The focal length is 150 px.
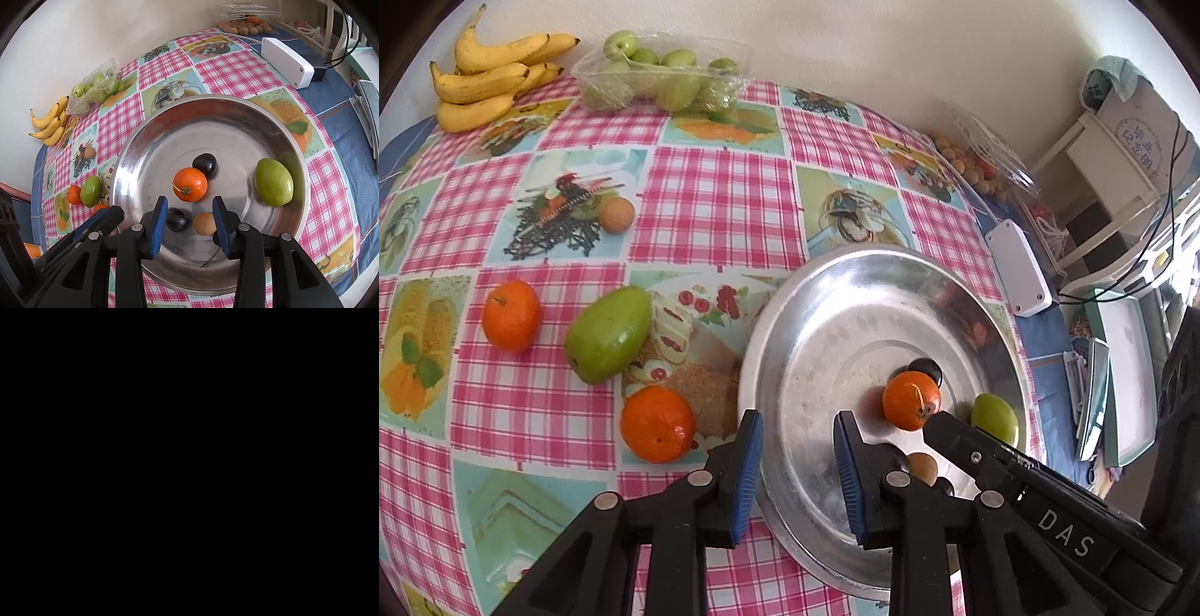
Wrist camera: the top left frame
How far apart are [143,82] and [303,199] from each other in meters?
0.341

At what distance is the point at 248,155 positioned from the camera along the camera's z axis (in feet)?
0.543

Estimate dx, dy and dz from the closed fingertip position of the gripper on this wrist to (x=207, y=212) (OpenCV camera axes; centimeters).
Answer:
(1.9, 1.6, 1.6)

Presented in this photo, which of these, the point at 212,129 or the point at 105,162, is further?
the point at 105,162

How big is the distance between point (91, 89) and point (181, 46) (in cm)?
25.6

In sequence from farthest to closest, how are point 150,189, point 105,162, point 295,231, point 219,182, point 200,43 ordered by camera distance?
point 200,43 > point 105,162 > point 150,189 > point 219,182 > point 295,231

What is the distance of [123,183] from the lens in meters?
0.184

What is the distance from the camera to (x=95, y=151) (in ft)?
0.855

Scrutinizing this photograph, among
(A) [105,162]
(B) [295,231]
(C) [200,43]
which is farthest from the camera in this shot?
(C) [200,43]

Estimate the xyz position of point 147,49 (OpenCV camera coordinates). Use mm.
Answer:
(-128, -345, 329)

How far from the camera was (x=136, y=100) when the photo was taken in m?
0.261

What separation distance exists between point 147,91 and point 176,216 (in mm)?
241

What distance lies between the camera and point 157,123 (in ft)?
0.627

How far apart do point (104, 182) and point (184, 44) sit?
38.6 centimetres

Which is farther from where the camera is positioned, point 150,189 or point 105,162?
point 105,162

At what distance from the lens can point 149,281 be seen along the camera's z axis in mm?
151

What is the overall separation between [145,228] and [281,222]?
134 mm

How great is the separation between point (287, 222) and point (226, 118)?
0.145 meters

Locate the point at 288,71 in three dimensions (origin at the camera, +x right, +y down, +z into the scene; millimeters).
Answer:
(166, -152, 163)

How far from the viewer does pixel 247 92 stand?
192mm

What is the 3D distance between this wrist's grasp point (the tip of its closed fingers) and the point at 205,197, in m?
0.043

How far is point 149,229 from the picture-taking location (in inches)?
3.05

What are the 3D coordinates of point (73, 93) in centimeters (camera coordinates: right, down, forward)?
(-35.0, -21.0, 30.0)

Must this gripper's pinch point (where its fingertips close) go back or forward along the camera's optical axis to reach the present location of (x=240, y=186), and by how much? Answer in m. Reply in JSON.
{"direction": "forward", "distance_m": 0.030}

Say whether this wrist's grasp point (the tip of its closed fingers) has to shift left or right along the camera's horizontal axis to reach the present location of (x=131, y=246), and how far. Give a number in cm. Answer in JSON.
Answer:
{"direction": "left", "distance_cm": 3.0}

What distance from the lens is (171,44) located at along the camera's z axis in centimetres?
30.9
